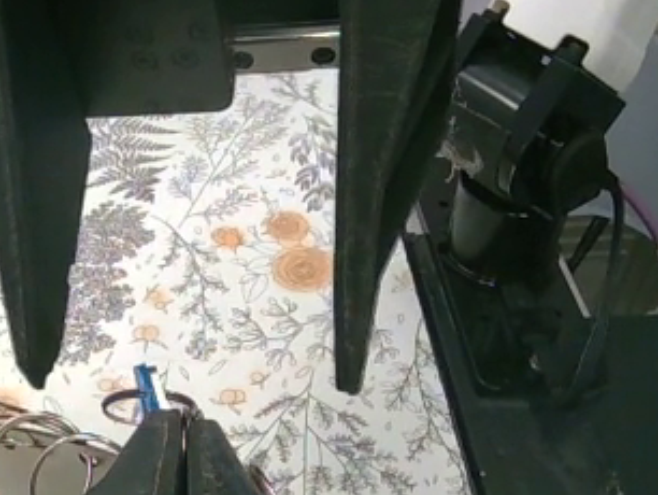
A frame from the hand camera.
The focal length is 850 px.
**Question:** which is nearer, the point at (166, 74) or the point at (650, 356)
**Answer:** The point at (166, 74).

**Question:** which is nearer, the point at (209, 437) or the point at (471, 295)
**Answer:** The point at (209, 437).

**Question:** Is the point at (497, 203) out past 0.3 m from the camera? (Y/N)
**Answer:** Y.

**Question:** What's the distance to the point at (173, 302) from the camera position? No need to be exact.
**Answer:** Around 0.50 m.

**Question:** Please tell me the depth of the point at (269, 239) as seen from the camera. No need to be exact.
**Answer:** Around 0.54 m.

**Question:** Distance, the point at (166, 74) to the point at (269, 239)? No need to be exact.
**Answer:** Around 0.35 m.

